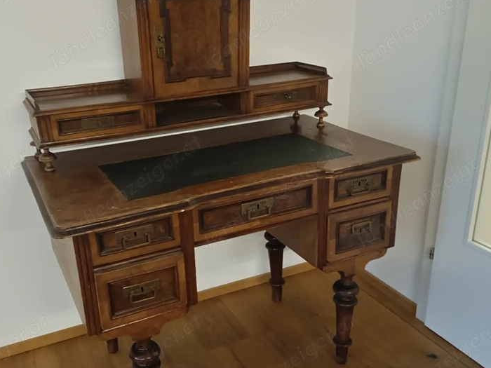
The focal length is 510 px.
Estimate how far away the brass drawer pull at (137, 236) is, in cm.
126.8
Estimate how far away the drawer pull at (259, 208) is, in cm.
143.3
